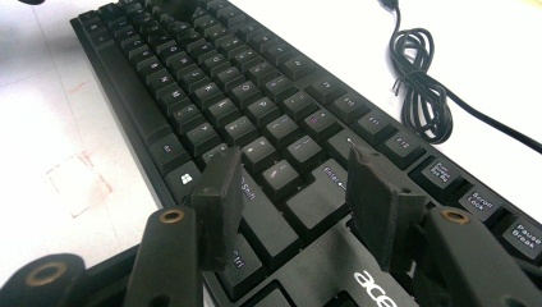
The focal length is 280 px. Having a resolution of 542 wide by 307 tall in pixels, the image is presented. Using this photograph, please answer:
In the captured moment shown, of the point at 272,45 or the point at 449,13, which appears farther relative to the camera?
the point at 449,13

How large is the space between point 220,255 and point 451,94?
0.156 metres

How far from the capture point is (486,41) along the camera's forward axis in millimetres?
232

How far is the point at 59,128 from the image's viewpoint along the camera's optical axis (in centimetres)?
19.0

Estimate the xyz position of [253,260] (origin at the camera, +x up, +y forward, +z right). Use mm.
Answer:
(-44, 113, -7)

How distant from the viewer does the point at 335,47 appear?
0.233 meters

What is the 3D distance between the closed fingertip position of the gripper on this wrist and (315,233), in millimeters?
31

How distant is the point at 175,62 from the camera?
0.195 m

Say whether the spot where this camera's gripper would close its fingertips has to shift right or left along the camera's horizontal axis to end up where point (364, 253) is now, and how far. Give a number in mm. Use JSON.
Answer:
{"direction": "right", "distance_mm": 30}

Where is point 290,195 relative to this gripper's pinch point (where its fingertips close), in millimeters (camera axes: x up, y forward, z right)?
(-13, 19, 1)

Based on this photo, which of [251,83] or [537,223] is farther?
[251,83]

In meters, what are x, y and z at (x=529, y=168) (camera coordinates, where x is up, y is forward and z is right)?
(-0.009, 0.157, 0.147)

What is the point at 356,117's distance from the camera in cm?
15.6

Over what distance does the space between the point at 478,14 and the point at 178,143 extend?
11.60 inches

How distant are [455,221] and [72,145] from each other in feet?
0.686

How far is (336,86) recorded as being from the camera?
0.168m

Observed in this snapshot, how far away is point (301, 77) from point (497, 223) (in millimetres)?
127

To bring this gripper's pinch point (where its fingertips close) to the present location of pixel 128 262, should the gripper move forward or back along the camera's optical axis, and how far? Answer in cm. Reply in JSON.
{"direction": "back", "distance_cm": 5.0}

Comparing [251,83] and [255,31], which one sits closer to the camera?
[251,83]

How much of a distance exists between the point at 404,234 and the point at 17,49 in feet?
1.110

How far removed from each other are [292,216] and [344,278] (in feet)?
0.106

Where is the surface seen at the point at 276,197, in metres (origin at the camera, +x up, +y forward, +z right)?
(-0.021, 0.130, 0.003)

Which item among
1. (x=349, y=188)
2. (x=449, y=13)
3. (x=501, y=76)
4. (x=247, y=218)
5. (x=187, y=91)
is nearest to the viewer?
(x=349, y=188)

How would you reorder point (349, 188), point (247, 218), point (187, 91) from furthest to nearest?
point (187, 91)
point (247, 218)
point (349, 188)

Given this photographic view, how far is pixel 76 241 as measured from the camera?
0.142 m

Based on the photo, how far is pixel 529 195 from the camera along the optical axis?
0.147 m

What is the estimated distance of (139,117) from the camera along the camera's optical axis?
167 mm
